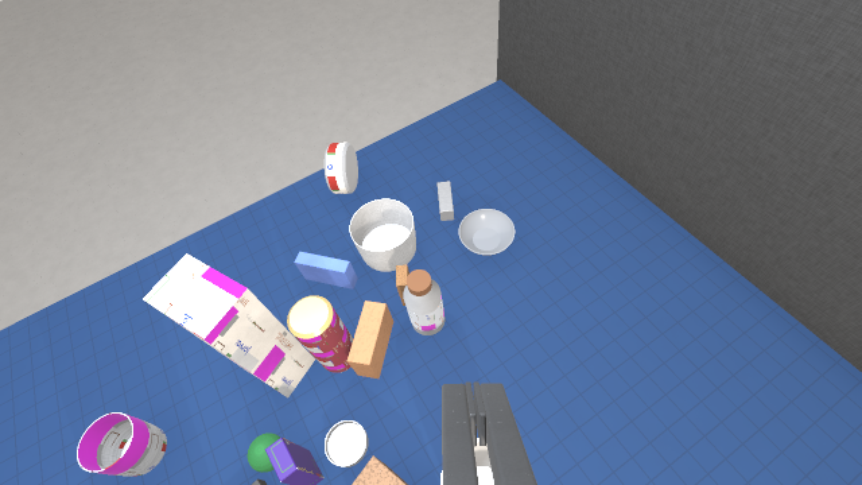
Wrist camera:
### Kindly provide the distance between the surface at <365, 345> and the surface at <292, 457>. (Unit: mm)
145

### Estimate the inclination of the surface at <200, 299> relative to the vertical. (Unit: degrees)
90

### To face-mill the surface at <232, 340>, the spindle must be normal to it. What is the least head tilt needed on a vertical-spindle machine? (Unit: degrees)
90

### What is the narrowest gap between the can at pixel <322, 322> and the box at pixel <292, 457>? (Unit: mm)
97

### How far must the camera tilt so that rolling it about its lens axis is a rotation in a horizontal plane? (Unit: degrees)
34

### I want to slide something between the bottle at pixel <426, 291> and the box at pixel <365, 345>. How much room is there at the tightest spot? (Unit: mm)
25

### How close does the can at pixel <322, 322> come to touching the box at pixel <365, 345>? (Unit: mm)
7

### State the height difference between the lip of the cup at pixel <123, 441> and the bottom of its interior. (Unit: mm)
68

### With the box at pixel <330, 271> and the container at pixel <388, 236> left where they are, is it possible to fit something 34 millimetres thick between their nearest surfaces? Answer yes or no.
no

